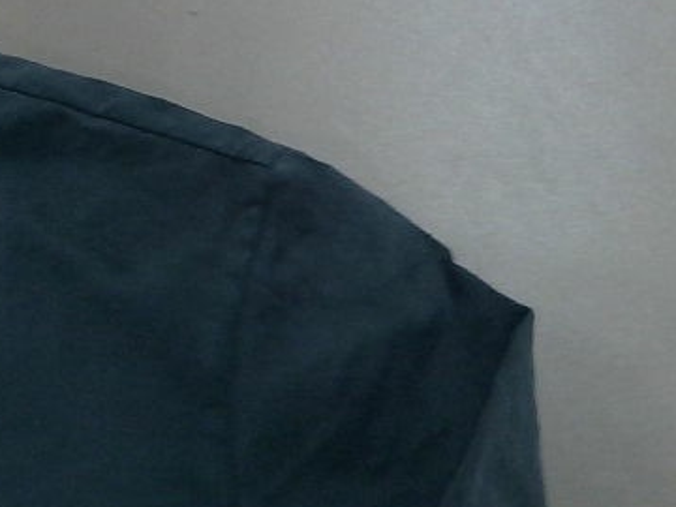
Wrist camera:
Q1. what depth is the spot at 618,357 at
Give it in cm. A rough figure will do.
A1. 28 cm

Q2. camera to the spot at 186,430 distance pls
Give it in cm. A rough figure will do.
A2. 27 cm

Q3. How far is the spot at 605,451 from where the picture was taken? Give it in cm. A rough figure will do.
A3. 27 cm

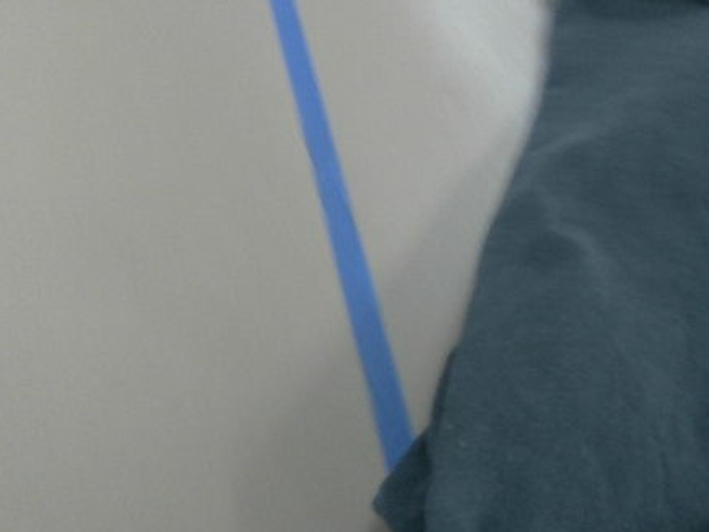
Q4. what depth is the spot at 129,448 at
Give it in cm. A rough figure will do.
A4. 24 cm

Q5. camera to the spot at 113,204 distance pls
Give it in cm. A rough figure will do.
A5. 29 cm

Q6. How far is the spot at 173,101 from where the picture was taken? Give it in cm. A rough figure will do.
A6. 31 cm

